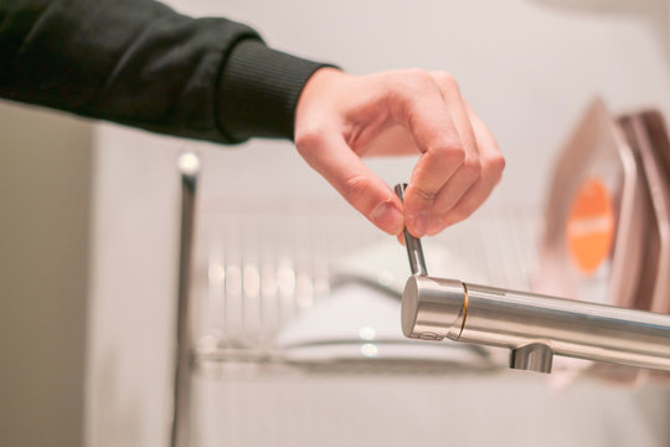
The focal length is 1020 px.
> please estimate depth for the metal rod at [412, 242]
522 mm
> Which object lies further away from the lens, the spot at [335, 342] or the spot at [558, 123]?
the spot at [558, 123]
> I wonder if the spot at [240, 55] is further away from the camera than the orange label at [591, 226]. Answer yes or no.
no
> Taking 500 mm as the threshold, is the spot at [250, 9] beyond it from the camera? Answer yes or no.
yes
